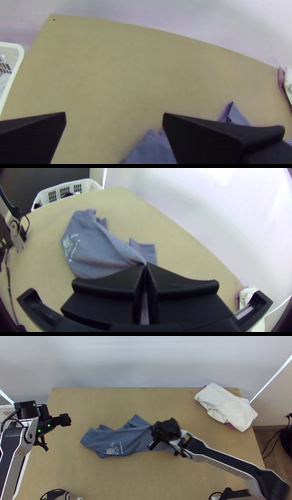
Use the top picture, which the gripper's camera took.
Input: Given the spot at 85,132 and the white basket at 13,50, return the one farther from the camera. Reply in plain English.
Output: Ranking the spot at 85,132 and the white basket at 13,50 by depth, the farther comes out as the white basket at 13,50.
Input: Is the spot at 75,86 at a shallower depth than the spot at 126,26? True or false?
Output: true
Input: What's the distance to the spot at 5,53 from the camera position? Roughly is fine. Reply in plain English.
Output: The spot at 5,53 has a depth from the camera of 353 mm.
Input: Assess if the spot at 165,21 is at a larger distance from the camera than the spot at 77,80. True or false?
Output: true
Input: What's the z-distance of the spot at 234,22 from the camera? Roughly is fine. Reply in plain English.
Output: The spot at 234,22 appears at a camera distance of 529 mm.
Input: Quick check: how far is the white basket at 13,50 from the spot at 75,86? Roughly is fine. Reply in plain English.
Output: The straight-line distance between the white basket at 13,50 and the spot at 75,86 is 240 mm.
